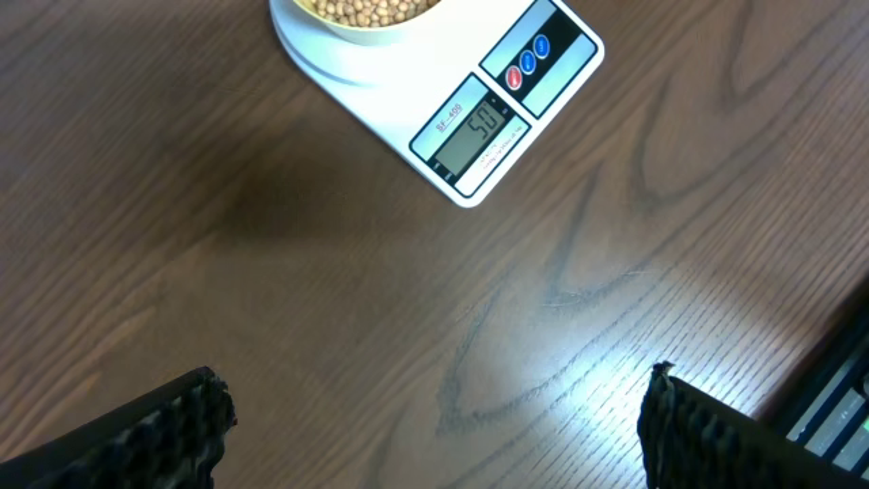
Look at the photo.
For the pale yellow bowl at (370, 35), give the up-or-down offset from the gripper's boresight in the wrist image. Give it in centimeters. up: 6.9
For the display at (484, 122), give the up-or-down offset from the gripper's boresight in the wrist image. Give it in centimeters. up: 1.5
For the white scale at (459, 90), give the up-or-down offset from the gripper's boresight in the wrist image. Give it in centimeters. up: 3.5
How much more must the gripper move forward for its fingers to be level with the white scale in centimeters? Number only. 24.1
Should the hand be moved left or right to match up with the white scale? right
